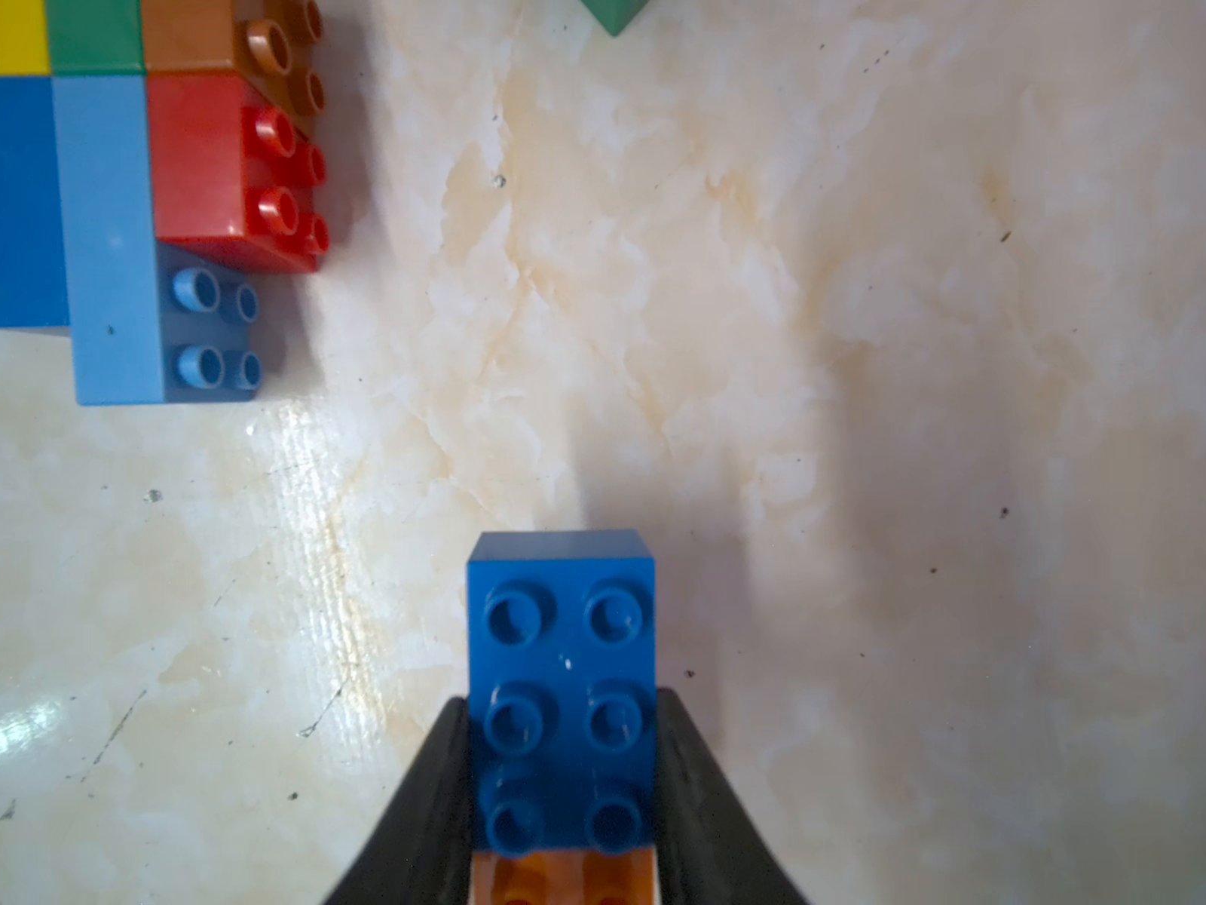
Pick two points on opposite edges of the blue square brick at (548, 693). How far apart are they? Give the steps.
True size ≈ 3.0 cm
Edge pixels: (469, 695), (655, 692)
Size in the image = sqrt((655 - 469)^2 + (695 - 692)^2) = 186 px
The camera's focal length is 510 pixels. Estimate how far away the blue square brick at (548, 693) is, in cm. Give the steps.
Depth = focal length * true size / size in the image = 510 * 3.0 / 186 = 8.2 cm
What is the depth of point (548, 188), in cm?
13.9
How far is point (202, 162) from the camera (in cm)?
10.6
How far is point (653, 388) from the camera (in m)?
0.144
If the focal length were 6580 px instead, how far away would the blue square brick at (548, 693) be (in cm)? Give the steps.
Depth = focal length * true size / size in the image = 6580 * 3.0 / 186 = 106.1 cm
